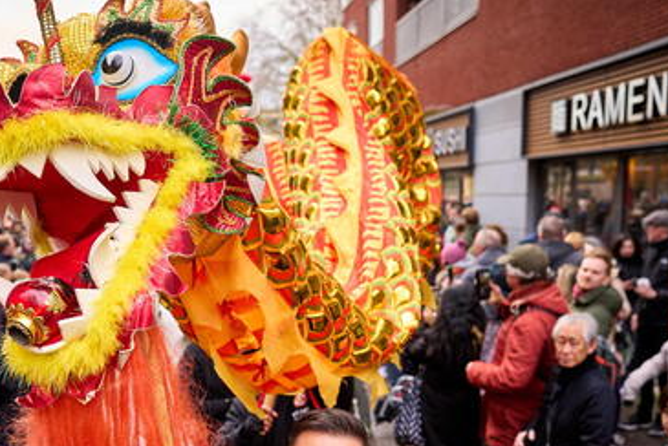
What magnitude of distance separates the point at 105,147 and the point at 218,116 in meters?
0.34

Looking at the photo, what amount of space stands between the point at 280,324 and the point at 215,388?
2.10 ft

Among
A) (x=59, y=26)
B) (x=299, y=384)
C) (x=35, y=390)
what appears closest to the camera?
(x=35, y=390)

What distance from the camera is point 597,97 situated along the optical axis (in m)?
10.7

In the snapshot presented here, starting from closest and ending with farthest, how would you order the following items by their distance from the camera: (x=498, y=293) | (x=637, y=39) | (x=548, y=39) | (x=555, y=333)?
(x=555, y=333) < (x=498, y=293) < (x=637, y=39) < (x=548, y=39)

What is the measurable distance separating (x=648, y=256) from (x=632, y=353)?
3.56 feet

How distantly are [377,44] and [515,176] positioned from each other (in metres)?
11.6

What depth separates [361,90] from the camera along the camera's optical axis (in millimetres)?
3722

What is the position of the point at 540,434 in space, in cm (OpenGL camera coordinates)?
(111, -117, -424)

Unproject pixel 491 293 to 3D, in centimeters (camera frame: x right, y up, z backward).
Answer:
(108, -52, -556)

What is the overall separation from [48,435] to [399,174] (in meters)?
2.59

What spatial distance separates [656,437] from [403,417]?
316cm

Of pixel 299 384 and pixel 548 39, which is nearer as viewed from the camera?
pixel 299 384

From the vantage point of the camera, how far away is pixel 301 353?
241 centimetres

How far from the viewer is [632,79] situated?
9931mm

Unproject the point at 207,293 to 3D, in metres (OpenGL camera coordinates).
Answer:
(-0.38, -0.21, -2.19)

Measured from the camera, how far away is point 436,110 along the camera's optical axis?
17.3 meters

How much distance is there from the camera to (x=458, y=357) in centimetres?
480

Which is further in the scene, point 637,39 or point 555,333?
point 637,39

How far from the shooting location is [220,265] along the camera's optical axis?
7.06 ft

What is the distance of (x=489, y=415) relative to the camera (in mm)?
4733

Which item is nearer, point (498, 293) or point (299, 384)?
point (299, 384)

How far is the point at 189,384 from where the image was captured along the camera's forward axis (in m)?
1.79
